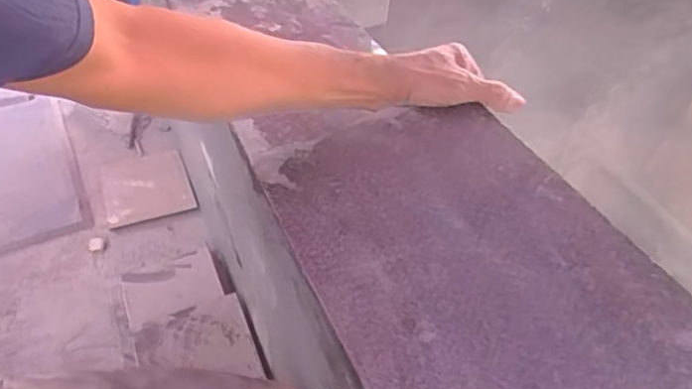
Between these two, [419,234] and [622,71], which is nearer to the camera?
[419,234]

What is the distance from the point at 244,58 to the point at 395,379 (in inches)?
10.53

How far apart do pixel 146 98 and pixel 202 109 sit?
0.168 ft

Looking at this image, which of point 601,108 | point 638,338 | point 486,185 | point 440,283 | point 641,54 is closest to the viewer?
point 638,338

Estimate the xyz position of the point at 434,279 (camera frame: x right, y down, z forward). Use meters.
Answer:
(0.064, 0.064, 0.445)

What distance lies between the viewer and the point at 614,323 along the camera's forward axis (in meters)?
0.409

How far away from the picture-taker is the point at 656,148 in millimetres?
1639

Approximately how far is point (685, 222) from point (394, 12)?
1.050 metres

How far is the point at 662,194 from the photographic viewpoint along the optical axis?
67.64 inches

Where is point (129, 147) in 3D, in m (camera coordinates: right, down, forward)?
(-0.491, -0.107, 1.232)

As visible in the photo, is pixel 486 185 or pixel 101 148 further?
pixel 101 148

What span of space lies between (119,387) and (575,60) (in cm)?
137.6

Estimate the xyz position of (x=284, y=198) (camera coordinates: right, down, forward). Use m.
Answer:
(-0.057, 0.004, 0.512)

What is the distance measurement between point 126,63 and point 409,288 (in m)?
0.267

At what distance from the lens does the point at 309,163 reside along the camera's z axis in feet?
1.775

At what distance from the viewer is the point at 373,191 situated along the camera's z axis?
509 mm

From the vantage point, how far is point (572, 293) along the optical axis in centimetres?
42.6

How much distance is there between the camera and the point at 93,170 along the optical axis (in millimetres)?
1152

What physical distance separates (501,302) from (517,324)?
0.064 feet

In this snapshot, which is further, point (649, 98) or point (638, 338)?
point (649, 98)

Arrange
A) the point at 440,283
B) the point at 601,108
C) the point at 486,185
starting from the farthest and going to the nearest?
the point at 601,108 > the point at 486,185 > the point at 440,283

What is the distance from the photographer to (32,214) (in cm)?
105.0

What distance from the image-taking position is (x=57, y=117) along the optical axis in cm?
129.3
